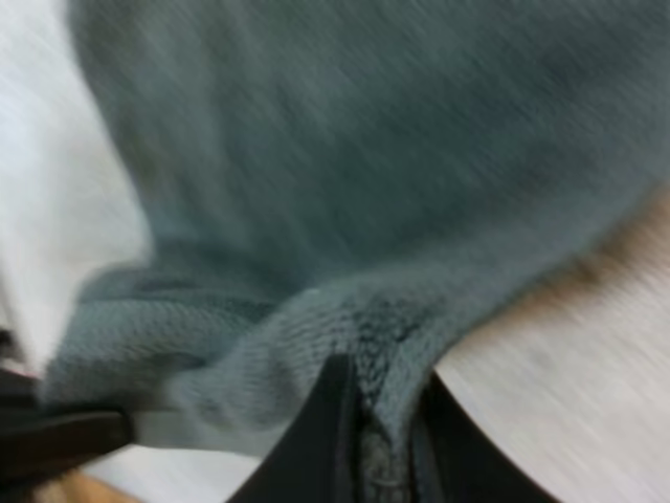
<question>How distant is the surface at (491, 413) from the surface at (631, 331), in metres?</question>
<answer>About 0.061 metres</answer>
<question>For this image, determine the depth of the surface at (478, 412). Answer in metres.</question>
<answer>About 0.223 metres</answer>
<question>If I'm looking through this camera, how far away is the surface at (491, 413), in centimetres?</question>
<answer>About 22.1 centimetres</answer>
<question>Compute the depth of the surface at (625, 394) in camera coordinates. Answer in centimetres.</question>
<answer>About 18.6 centimetres</answer>
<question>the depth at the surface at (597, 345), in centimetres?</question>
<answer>About 18.8 centimetres</answer>
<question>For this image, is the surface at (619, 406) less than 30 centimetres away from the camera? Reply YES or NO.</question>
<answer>YES</answer>
